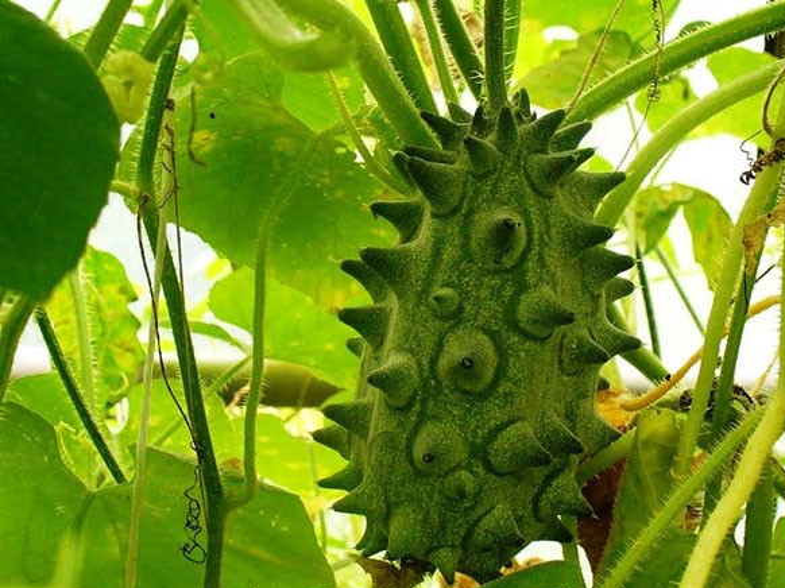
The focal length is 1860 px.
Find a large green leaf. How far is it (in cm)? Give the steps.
Pixel: (176, 579)
Opposite edges: (84, 571), (313, 538)
Span in the image = sqrt((313 - 84)^2 + (571 - 538)^2) = 231 px
Physical span ≈ 6.2 cm
Distance = focal length * physical span / span in the image = 1860 * 6.2 / 231 = 49.9 cm
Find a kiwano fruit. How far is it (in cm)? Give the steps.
Pixel: (482, 344)
Opposite edges: (441, 571), (526, 97)
Span in the image = sqrt((526 - 441)^2 + (571 - 97)^2) = 482 px
Physical span ≈ 11.3 cm
Distance = focal length * physical span / span in the image = 1860 * 11.3 / 482 = 43.6 cm
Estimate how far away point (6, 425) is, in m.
0.484
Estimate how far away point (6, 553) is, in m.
0.495
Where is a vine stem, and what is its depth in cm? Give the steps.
Pixel: (259, 325)
Opposite edges: (238, 506), (316, 136)
Span in the image = sqrt((316 - 238)^2 + (506 - 136)^2) = 378 px
Physical span ≈ 10.0 cm
Distance = focal length * physical span / span in the image = 1860 * 10.0 / 378 = 49.2 cm
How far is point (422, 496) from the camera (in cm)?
43.4
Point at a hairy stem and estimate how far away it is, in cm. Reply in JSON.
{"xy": [649, 541], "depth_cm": 42.0}
